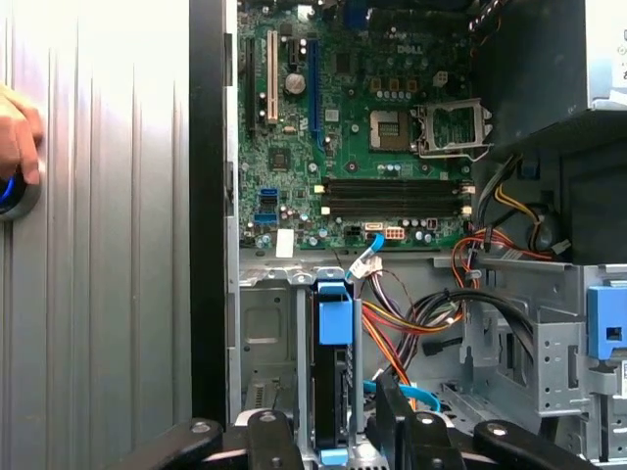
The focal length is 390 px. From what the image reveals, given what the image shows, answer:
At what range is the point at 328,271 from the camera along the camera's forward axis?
0.786ft

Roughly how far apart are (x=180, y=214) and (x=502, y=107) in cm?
32.3

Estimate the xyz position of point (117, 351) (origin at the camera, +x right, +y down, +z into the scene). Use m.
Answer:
(-0.193, 0.109, 0.377)

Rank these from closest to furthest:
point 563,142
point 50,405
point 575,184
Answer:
1. point 563,142
2. point 50,405
3. point 575,184

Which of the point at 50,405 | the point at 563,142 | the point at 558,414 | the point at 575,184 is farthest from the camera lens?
the point at 575,184

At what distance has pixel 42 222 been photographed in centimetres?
37.0

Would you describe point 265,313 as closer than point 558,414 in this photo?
No

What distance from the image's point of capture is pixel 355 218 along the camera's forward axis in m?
0.383

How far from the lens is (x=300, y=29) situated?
0.380 m

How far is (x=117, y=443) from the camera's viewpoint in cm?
37.5

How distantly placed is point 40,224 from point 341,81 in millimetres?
324

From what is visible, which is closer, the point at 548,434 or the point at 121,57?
the point at 548,434

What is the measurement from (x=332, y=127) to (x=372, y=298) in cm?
17.4

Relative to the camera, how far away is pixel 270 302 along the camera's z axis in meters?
0.389

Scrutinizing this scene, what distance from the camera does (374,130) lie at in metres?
0.385

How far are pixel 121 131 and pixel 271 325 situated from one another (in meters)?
0.242

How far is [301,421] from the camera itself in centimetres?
24.0

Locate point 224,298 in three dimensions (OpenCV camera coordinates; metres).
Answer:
(-0.050, 0.032, 0.217)

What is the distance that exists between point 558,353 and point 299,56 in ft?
1.095

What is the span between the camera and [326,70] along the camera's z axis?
1.253 feet

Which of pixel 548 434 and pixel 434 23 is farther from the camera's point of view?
pixel 434 23

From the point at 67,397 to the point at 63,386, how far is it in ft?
0.037

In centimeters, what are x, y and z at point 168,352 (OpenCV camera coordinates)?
(-14.4, 11.2, 38.2)
